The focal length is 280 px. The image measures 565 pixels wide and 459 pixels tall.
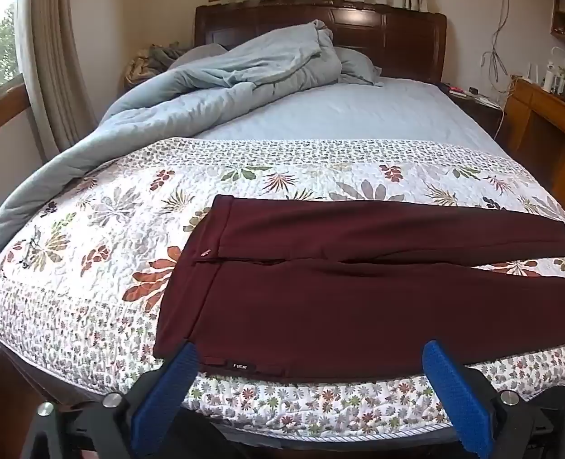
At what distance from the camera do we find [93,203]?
0.62 meters

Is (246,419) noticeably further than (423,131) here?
No

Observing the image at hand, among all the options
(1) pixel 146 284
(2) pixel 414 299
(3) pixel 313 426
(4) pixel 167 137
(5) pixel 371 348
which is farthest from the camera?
(4) pixel 167 137

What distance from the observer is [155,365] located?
32.3 centimetres

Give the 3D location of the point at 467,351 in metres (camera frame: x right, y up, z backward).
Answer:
(0.253, -0.163, -0.293)

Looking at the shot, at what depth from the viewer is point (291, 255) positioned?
0.43 meters

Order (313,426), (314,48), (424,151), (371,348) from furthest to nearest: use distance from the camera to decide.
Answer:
(314,48), (424,151), (371,348), (313,426)

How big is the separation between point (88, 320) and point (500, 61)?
107.55 inches

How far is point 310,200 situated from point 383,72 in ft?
5.40

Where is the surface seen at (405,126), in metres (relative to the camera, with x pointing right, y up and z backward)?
(0.436, 0.388, -0.903)

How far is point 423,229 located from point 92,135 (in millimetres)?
1020

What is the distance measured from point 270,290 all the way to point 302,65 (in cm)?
117.7

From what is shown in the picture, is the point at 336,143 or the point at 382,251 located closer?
the point at 382,251

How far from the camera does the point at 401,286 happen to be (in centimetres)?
38.2

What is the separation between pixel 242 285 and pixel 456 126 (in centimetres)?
109.2

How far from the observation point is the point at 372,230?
1.522 feet

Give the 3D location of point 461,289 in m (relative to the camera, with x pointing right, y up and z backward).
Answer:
(0.280, -0.088, -0.366)

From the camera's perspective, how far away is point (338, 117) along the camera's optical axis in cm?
98.5

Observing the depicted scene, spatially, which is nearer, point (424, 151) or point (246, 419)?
point (246, 419)

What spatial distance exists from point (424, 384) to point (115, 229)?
0.63 metres

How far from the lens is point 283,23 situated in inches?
61.07

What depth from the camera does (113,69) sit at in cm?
149.1

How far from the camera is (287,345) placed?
0.33m
